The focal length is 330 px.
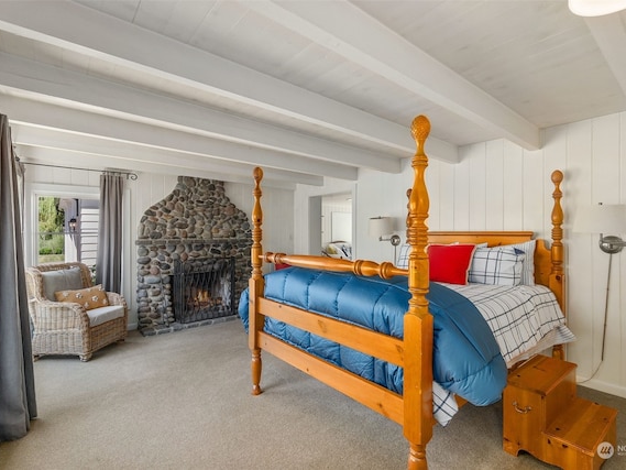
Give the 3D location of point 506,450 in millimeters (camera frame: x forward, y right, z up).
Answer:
(1893, 1137, -1264)

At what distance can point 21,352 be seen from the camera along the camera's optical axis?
6.99 feet

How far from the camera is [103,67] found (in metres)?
1.90

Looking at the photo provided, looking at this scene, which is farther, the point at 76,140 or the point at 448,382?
the point at 76,140

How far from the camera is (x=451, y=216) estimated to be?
359 cm

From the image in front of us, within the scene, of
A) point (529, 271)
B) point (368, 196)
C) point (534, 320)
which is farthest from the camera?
point (368, 196)

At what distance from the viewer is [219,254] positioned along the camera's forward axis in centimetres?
503

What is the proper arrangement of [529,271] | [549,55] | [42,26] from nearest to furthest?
1. [42,26]
2. [549,55]
3. [529,271]

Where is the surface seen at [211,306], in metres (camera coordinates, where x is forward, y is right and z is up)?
(4.99, -1.49, -1.06)

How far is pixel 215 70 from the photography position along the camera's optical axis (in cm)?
175

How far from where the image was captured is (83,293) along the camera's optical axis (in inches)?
145

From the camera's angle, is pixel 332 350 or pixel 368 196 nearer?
pixel 332 350

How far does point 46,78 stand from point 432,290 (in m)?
2.44

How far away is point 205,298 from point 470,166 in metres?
3.95

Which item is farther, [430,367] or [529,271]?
[529,271]

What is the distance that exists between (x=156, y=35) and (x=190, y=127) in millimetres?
830

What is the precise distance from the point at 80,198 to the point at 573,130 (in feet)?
17.4

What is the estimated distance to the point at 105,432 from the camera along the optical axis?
7.13 feet

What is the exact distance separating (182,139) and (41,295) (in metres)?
2.13

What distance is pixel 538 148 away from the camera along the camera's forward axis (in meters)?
2.89

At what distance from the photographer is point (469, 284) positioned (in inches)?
110

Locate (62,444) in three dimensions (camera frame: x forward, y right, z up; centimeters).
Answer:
(206, -151, -126)

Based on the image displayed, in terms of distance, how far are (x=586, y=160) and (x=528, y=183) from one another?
46cm
